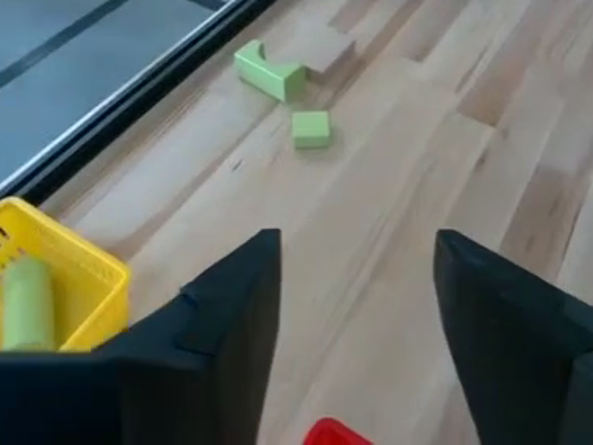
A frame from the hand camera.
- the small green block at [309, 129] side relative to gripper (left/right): left
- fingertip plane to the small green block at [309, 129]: 32 centimeters
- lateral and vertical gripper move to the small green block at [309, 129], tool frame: left by 2 centimeters and down by 6 centimeters
